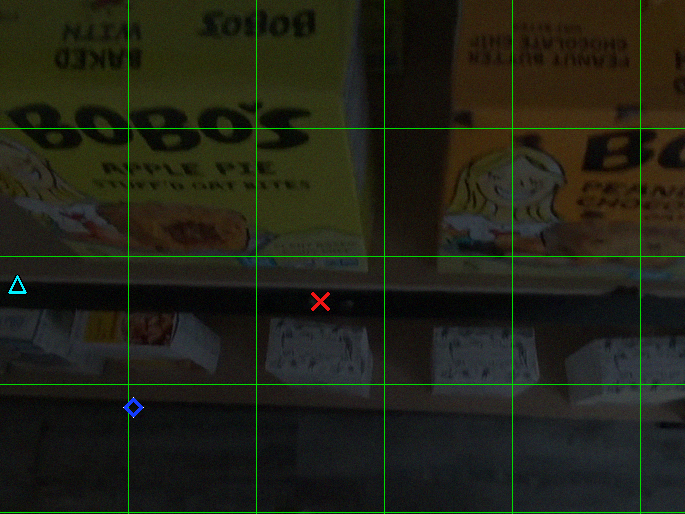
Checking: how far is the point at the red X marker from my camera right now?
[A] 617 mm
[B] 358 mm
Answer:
[B] 358 mm
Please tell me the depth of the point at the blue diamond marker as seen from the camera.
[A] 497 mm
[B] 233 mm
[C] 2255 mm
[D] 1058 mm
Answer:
[D] 1058 mm
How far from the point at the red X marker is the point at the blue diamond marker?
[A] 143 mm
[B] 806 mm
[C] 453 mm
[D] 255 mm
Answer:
[B] 806 mm
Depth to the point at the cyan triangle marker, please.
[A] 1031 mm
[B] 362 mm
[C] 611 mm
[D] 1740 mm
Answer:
[B] 362 mm
